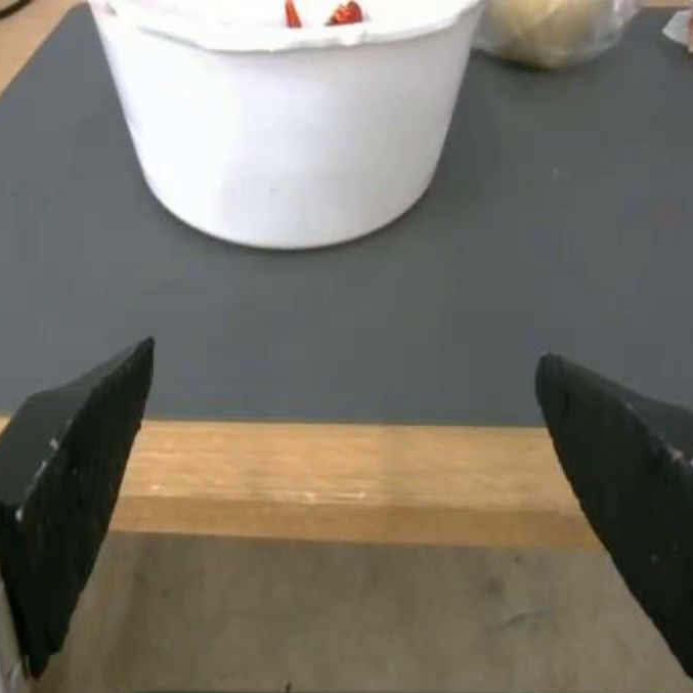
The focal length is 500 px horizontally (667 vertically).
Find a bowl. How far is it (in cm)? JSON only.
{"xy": [280, 112], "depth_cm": 19.5}
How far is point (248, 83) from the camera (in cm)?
18.8
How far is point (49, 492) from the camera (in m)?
0.08
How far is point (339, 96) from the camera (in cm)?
19.5
